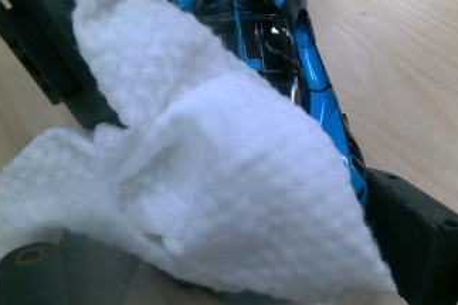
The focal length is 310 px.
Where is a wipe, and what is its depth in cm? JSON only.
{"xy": [210, 187], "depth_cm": 5.0}
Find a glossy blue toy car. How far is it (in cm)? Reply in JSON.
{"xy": [263, 27], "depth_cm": 9.6}
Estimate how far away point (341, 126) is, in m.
0.087
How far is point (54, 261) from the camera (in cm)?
5.8
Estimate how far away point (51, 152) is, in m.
0.064
